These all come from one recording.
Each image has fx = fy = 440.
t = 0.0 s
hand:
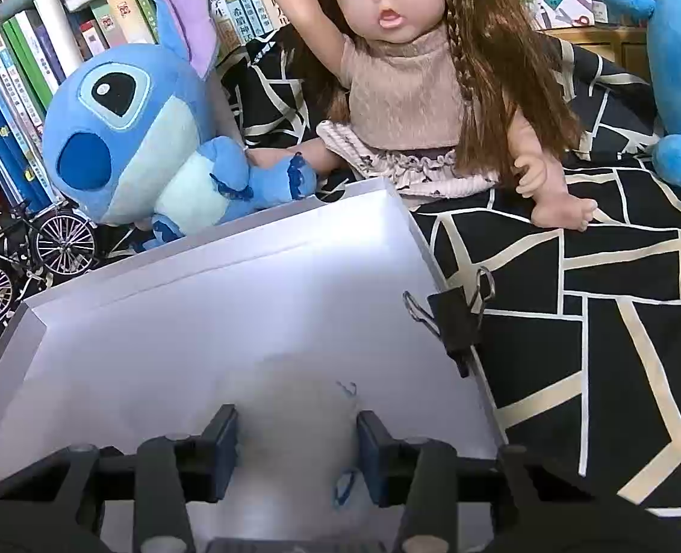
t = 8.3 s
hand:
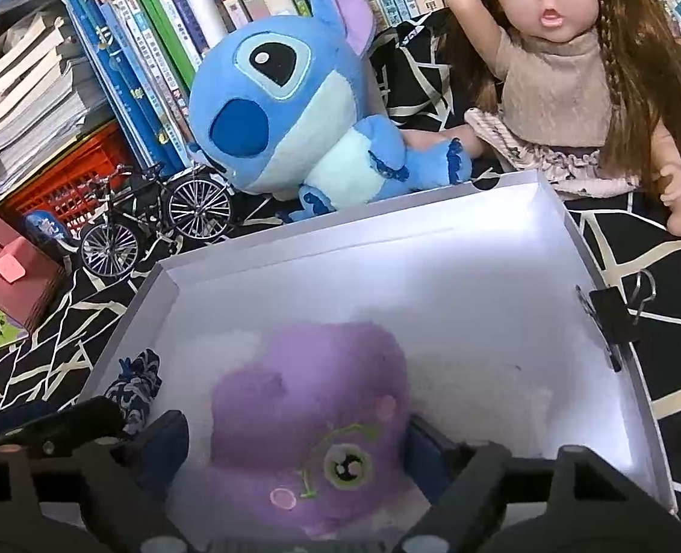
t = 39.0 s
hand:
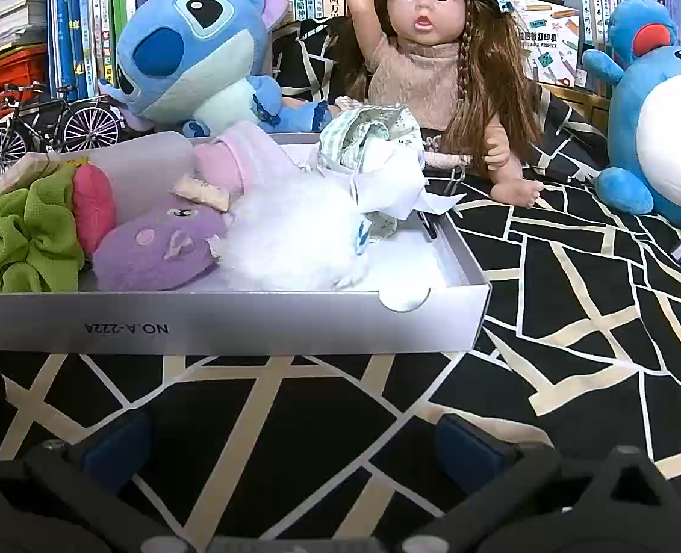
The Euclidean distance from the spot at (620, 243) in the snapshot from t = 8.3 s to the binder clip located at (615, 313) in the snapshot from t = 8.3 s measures 98 mm.
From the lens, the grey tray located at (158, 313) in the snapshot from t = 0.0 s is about 277 mm away.
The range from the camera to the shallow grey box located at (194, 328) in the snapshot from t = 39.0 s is 170 mm.
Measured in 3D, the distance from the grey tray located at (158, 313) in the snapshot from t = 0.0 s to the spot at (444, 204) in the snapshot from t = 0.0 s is 205 mm.
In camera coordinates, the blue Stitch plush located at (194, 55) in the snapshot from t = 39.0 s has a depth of 317 mm.
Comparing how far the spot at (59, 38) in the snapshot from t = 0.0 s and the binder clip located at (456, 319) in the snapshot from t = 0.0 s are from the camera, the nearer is the binder clip located at (456, 319) in the snapshot from t = 0.0 s.
